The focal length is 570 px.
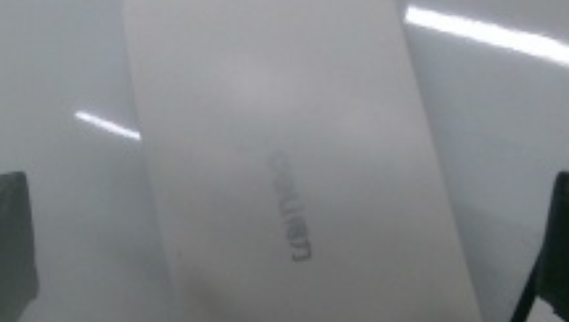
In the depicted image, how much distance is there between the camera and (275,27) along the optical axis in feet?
0.453

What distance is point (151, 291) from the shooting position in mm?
150

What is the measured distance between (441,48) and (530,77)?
2.1 centimetres

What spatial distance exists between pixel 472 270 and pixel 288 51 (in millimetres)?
67

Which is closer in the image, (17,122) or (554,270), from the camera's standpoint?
(554,270)

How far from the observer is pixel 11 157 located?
16.1 cm

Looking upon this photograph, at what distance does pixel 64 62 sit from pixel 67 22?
0.012 metres

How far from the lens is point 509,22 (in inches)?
5.46

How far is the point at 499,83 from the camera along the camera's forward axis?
13.8 cm

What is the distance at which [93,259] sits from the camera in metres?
0.154

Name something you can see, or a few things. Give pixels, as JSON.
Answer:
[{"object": "eraser", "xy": [298, 212]}]

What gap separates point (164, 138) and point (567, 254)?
0.094 m

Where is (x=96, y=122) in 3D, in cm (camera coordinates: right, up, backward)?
(-5.3, 1.1, -15.6)

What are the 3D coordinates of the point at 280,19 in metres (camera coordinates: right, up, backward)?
(-0.001, 0.034, -0.138)

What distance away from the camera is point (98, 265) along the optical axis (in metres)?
0.154

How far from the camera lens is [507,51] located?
13.8cm

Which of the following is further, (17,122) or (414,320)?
(17,122)
